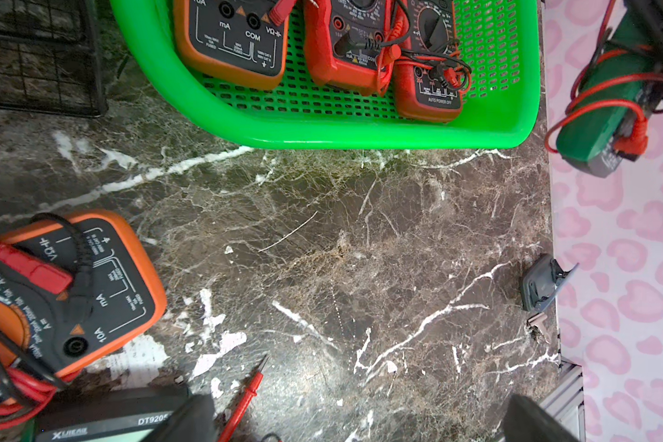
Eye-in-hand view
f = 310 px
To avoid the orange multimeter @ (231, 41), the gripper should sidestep right.
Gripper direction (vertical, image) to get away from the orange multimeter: down.
